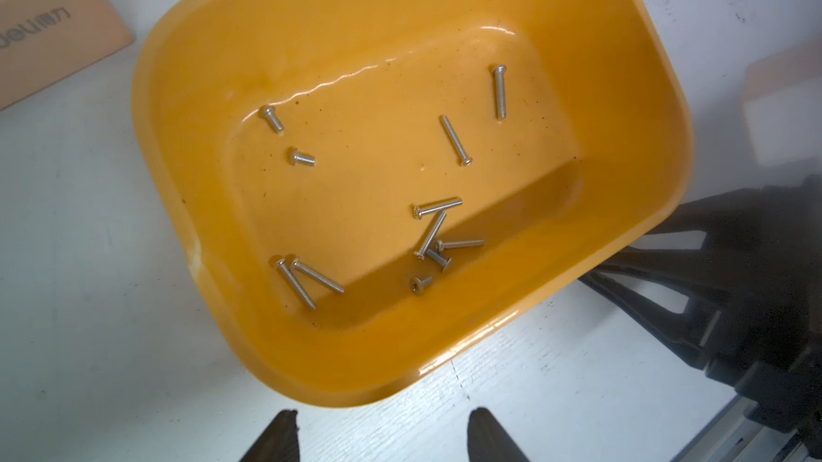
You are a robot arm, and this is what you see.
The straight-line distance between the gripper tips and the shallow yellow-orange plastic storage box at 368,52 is 18.8 cm.
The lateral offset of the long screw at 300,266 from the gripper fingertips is 4.9 cm to the left.
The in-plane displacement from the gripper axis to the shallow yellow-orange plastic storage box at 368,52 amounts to 1.1 cm to the left and 10.0 cm up.
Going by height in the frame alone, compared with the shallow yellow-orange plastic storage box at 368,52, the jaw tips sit lower.
